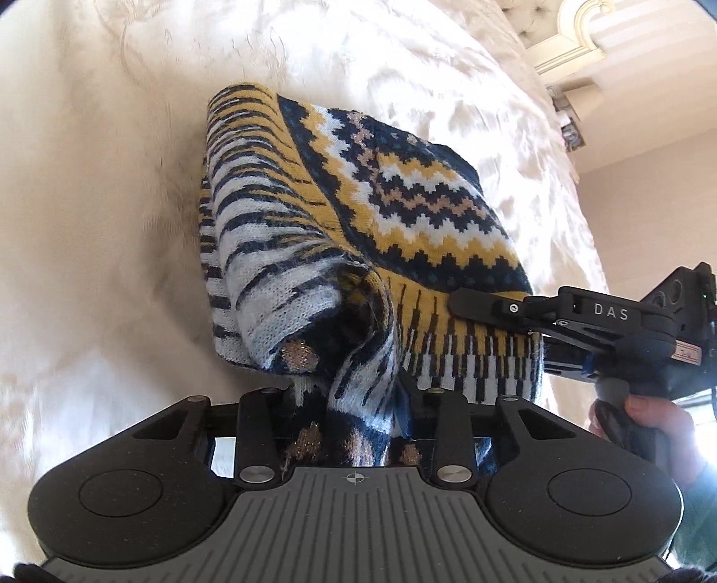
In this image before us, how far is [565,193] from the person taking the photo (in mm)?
829

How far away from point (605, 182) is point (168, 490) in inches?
105.55

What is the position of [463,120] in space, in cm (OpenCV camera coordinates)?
(15.4, -25.2, 40.4)

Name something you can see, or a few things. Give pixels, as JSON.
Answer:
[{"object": "padded headboard", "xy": [568, 36]}, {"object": "small knitted sweater", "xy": [358, 232]}]

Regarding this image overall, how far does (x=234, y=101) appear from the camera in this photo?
0.12 m

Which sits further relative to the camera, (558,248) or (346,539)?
(558,248)

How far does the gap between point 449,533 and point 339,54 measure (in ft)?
1.10

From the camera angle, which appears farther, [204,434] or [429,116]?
[429,116]

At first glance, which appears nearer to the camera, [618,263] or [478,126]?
[478,126]

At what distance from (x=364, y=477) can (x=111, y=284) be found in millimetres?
132

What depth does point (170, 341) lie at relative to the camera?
0.14m

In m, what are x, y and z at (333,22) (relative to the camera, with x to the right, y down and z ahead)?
(-0.020, -0.273, 0.244)

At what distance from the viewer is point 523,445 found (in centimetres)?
6.6

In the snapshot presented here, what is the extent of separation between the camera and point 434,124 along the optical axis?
1.126ft

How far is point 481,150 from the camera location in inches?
16.60

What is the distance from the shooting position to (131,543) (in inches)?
1.39

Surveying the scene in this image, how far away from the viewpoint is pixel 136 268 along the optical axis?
12.9 centimetres

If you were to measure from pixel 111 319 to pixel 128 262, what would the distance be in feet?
0.09
